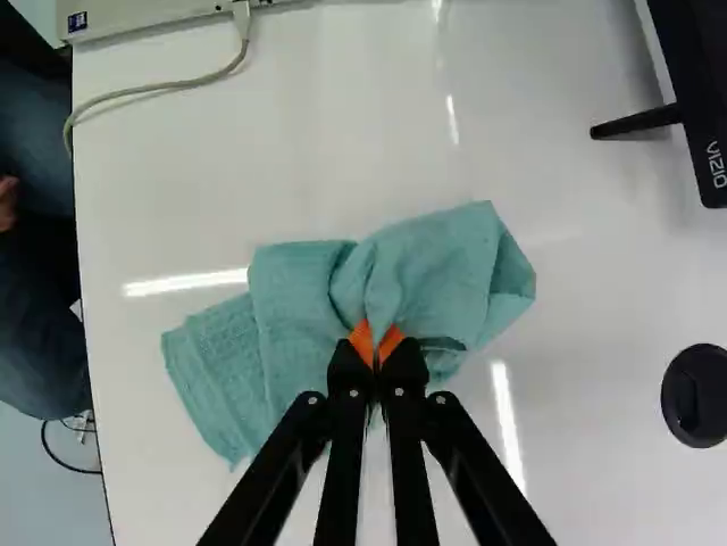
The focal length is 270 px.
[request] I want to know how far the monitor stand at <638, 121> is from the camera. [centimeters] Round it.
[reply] I'd estimate 22 centimeters.
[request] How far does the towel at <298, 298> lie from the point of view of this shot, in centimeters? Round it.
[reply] Depth: 19 centimeters.
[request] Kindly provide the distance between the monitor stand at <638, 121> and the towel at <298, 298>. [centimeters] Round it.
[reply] 31 centimeters or so.
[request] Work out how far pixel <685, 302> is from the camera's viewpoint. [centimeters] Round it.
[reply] About 23 centimeters from the camera.
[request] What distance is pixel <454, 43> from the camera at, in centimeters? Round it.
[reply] Depth: 24 centimeters.
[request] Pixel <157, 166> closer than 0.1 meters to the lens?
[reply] no
